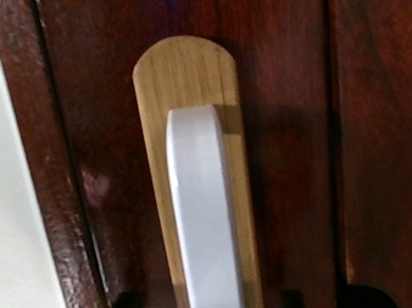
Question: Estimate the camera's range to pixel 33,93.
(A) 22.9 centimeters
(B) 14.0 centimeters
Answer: B

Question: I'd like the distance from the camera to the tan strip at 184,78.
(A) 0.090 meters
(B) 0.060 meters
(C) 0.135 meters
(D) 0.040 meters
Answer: C

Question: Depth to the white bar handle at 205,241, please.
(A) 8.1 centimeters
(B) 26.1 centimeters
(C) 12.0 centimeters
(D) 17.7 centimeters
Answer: C

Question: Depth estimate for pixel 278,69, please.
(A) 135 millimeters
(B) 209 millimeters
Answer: A

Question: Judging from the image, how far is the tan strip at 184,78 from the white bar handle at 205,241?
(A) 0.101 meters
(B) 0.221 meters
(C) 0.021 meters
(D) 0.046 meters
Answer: D

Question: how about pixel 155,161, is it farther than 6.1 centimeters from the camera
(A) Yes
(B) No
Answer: A

